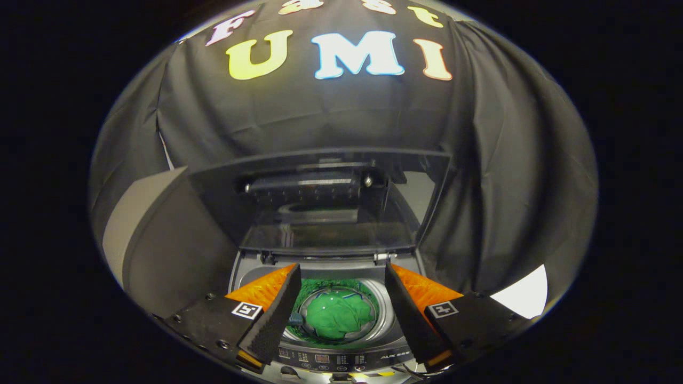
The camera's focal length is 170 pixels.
the surface at x=358, y=118 z distance from camera (m): 0.638
the surface at x=481, y=207 observed depth (m): 0.612
far object the surface at x=418, y=224 vs the surface at x=258, y=312: surface at x=418, y=224
estimated depth of the surface at x=286, y=176 (m): 0.189
